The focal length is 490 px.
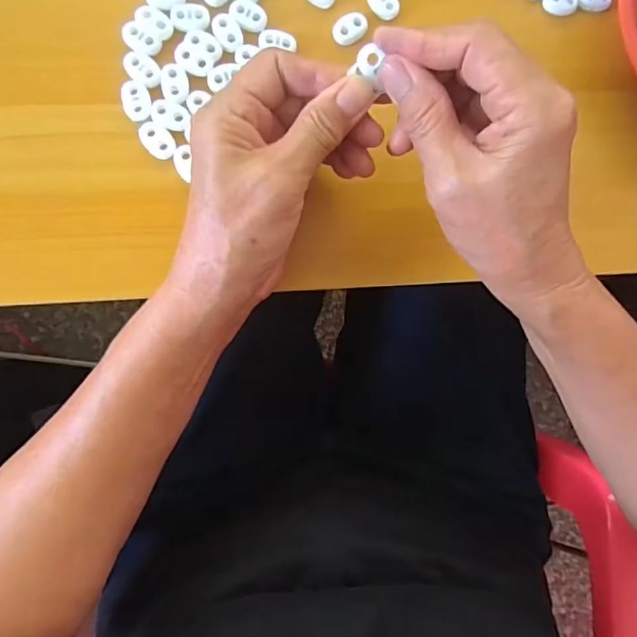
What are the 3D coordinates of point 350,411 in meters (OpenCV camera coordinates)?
(0.027, 0.077, 0.419)

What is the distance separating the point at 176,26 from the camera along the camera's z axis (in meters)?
0.278

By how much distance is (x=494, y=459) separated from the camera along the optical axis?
40.3cm

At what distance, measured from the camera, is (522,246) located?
8.47 inches

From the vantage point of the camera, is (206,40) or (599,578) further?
(599,578)

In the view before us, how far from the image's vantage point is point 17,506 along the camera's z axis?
0.769 ft

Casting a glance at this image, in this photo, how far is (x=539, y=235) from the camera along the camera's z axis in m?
0.213

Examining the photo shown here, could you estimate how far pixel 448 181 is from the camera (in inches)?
8.36

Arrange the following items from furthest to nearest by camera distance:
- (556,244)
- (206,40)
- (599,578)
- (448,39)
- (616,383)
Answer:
(599,578), (206,40), (616,383), (556,244), (448,39)

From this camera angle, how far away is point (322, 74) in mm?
225

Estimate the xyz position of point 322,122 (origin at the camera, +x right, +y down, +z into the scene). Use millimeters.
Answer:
(2, -91, 223)

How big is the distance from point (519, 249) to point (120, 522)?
24.3cm

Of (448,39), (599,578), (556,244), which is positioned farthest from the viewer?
(599,578)

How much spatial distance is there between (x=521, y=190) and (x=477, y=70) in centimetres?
5.3

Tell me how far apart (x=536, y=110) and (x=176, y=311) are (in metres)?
0.177

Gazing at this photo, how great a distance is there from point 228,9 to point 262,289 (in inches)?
6.82

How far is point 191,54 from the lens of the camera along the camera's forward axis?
27.8 cm

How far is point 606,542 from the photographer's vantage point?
369 mm

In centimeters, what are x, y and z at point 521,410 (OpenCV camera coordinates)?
(17.2, 7.7, 42.5)

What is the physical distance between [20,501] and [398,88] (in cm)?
26.1

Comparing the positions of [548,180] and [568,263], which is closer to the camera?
[548,180]

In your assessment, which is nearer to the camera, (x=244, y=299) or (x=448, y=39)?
(x=448, y=39)

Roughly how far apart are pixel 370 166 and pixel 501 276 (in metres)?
0.085
